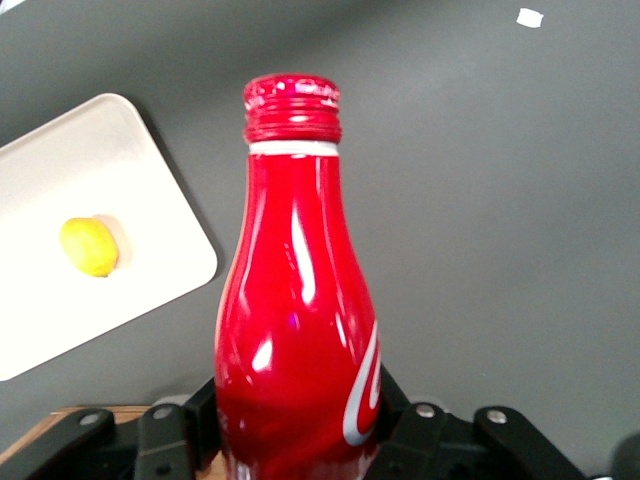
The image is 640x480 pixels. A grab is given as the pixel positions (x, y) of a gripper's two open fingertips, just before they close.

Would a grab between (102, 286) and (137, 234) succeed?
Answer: No

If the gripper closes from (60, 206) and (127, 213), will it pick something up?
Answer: No

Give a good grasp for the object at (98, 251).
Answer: [[65, 260], [122, 225]]

